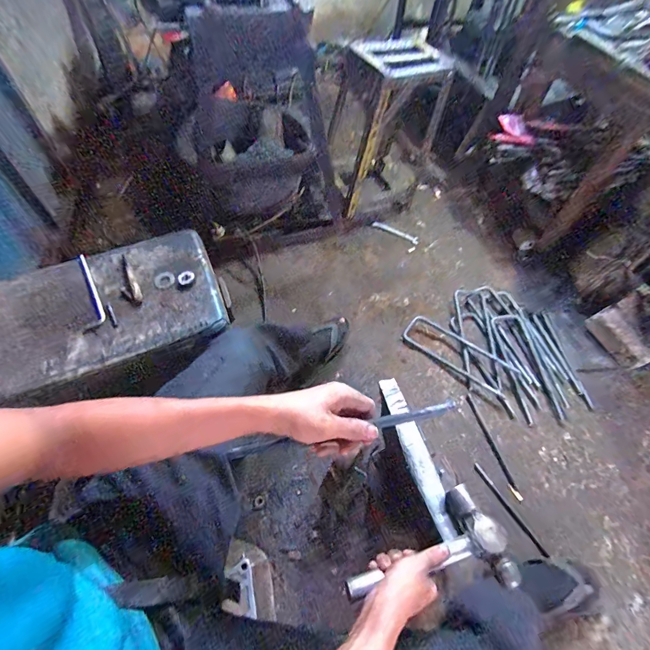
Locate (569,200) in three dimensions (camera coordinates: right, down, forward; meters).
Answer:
(0.856, -0.436, 1.239)

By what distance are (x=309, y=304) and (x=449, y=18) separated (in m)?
1.522

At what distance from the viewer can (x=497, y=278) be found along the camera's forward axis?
1.336 meters

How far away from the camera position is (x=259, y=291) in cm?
123.3

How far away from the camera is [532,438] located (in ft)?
3.312

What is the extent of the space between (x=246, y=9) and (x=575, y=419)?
1.462 metres

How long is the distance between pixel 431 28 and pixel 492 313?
1.496m

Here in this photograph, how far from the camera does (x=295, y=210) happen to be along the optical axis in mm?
1390

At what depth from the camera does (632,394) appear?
3.591ft

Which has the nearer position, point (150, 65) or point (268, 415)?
point (268, 415)

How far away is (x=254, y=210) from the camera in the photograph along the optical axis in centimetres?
138.4

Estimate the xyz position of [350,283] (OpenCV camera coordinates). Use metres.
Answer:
(0.091, -0.150, 1.273)

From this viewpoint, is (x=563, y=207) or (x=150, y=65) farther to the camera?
(x=150, y=65)

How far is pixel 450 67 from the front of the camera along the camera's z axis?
106.6 cm

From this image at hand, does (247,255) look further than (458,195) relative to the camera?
No

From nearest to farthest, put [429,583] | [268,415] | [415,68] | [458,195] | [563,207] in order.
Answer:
[268,415]
[429,583]
[415,68]
[563,207]
[458,195]

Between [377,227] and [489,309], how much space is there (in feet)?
1.782

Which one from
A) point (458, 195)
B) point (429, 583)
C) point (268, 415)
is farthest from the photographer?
point (458, 195)

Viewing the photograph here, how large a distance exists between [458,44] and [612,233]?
1.144 m

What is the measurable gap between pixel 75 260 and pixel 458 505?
35.80 inches

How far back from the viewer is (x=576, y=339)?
1.174 metres

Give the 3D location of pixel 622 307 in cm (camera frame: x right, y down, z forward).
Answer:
(93.6, -5.4, 111.2)

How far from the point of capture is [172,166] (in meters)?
1.346
